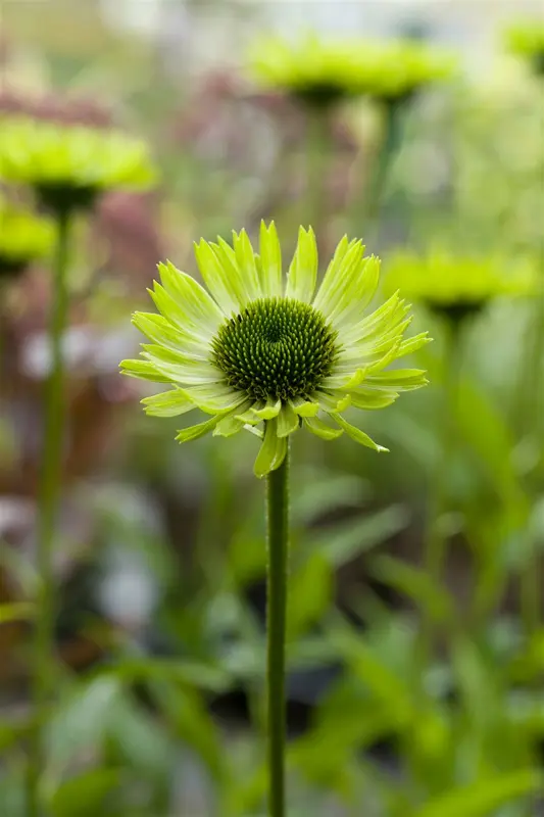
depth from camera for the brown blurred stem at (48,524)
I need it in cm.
60.3
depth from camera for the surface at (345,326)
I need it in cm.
41.7
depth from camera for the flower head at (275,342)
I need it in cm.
41.7
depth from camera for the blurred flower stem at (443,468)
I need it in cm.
62.4
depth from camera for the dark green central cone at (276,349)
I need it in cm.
41.3
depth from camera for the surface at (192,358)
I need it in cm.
41.8
